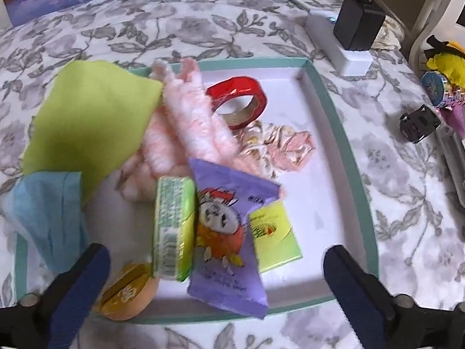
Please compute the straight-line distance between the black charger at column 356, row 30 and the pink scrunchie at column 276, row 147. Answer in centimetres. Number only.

18.4

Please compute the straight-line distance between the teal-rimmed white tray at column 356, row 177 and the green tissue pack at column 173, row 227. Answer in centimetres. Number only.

15.2

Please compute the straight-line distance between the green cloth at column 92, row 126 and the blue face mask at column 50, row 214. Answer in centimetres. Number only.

7.0

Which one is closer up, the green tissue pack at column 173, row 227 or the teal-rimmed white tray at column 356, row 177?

green tissue pack

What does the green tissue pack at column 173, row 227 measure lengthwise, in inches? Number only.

2.5

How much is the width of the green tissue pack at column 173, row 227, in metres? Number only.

0.025

